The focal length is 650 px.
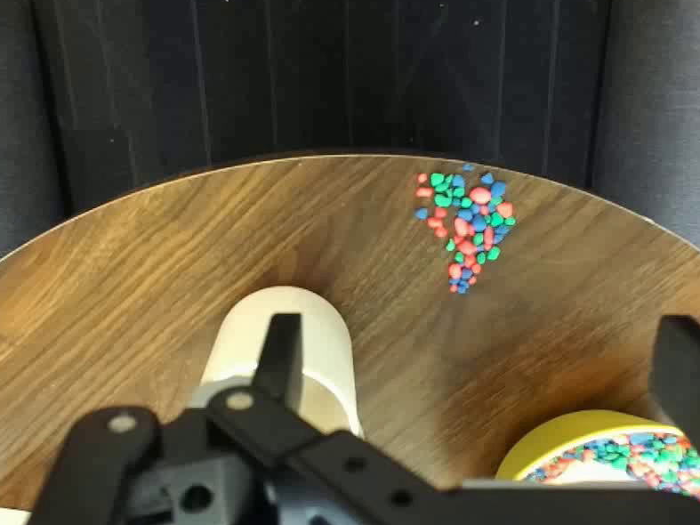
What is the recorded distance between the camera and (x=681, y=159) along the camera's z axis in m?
1.050

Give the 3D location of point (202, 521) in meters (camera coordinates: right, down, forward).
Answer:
(-0.026, 0.046, 0.114)

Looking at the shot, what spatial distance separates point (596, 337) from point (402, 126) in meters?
1.003

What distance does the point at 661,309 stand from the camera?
399mm

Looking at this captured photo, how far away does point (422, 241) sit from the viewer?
0.379 meters

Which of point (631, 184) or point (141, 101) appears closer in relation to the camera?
point (631, 184)

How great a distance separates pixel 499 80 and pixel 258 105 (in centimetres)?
49.2

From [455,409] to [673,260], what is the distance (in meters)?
0.160

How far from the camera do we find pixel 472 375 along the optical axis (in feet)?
1.344

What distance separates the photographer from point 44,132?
1157 mm

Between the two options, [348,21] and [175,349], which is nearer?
[175,349]

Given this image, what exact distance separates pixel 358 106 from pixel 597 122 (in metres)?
0.493

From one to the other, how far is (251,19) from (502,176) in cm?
104.4

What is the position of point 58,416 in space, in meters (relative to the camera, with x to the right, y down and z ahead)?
(-0.182, 0.096, 0.408)

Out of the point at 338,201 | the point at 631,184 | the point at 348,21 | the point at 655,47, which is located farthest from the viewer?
the point at 348,21

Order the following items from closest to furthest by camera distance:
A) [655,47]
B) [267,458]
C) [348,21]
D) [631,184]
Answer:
[267,458] → [655,47] → [631,184] → [348,21]

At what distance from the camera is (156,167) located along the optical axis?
1.363 meters

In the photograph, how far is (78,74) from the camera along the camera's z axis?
1298 mm

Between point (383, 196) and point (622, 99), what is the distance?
918mm

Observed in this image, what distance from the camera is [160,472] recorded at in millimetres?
106

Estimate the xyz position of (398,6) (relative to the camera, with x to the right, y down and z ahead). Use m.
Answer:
(0.096, -0.501, 1.281)

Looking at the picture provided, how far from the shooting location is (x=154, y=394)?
405 mm

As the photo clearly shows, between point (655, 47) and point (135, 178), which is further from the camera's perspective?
point (135, 178)
